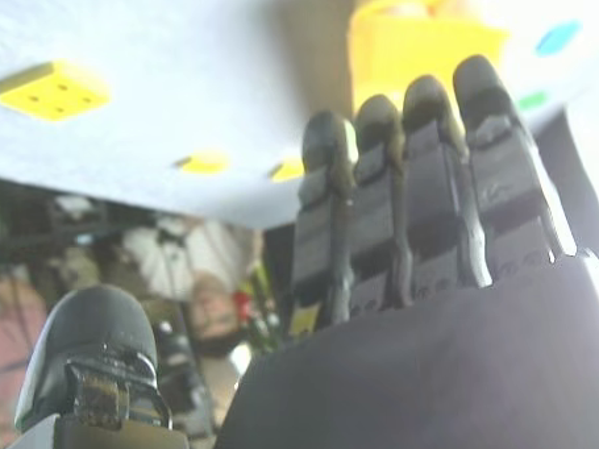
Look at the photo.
1. Tell me the distance between the camera and point column 57, row 36. (in centimeters) Round it. Write numbers in words.
twenty-three centimetres
2. Tell me whether point column 7, row 1 is closer to the camera than point column 134, row 46. Yes or no?
yes
3. If I drew a straight line from point column 20, row 62 to point column 134, row 46, how long would it be (centimeters)? Round it. Write numbers in words.
six centimetres
4. Work out how far point column 33, row 84 is from the camera's viewpoint. (in centimeters) Round it. Write numbers in words.
twenty-five centimetres
5. Along the viewing direction, how far away is point column 103, row 9 (centimeters)? Round it. Write numbers in words.
twenty-two centimetres
6. Tell me the distance from the viewpoint to point column 20, row 62. (in centimeters) Round it. Write numbers in words.
twenty-four centimetres
